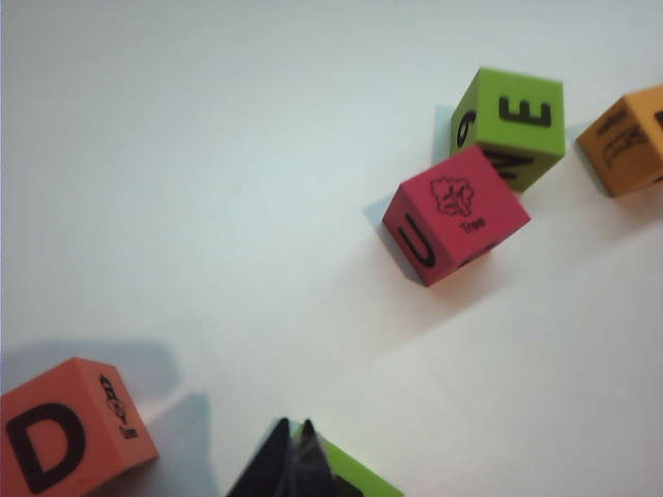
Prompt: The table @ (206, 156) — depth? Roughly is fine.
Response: 29 cm

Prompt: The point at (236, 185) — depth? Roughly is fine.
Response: 29 cm

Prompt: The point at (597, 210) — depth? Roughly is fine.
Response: 31 cm

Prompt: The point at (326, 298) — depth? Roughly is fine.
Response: 27 cm

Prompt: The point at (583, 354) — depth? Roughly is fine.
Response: 28 cm

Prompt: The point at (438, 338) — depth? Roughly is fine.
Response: 27 cm

